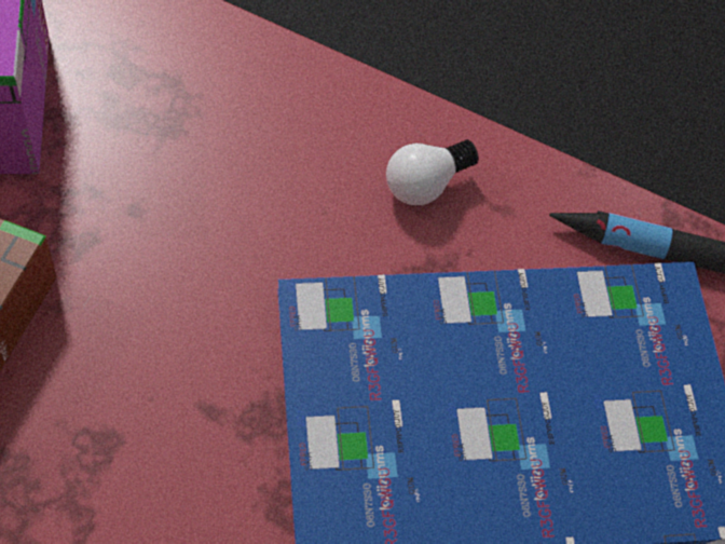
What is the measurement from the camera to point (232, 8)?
2.207 feet

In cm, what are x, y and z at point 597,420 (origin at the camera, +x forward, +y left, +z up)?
(55.8, -10.4, -6.6)

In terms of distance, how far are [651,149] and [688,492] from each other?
3.438 feet

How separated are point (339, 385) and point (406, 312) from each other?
0.049m

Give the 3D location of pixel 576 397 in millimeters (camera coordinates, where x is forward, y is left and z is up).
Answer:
(562, -96, -56)

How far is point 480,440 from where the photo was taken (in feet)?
1.798

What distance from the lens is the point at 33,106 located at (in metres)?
0.597

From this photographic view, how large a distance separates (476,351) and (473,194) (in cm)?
9.2

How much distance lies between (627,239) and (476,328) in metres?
0.091

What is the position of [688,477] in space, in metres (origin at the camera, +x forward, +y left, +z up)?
(0.548, -0.142, -0.090)

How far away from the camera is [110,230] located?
597 millimetres

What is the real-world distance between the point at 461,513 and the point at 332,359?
8.9 centimetres

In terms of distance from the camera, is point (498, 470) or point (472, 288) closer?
point (498, 470)

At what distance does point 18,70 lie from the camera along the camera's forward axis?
21.85 inches

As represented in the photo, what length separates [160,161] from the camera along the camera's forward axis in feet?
2.032

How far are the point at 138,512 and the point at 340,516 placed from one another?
85mm

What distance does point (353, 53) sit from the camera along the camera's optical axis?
62.12 inches

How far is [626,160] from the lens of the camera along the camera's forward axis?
1.529 metres

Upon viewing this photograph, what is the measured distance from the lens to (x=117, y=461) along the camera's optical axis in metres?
0.540
